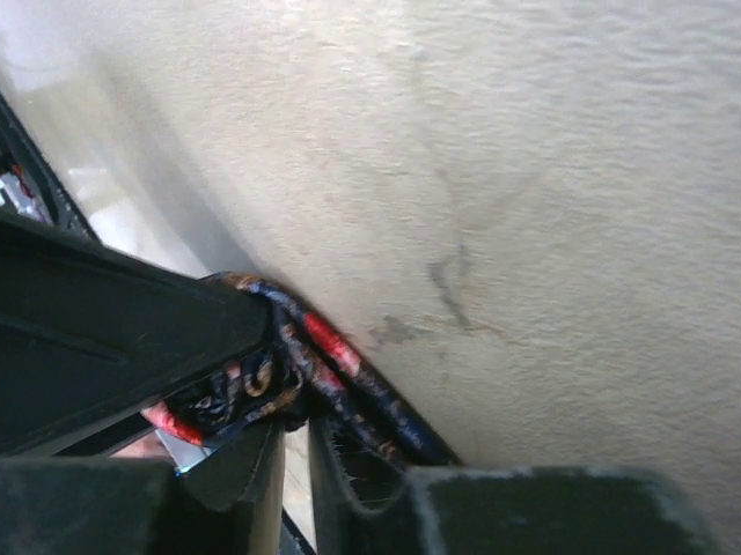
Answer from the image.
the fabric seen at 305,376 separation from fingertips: 2.5 centimeters
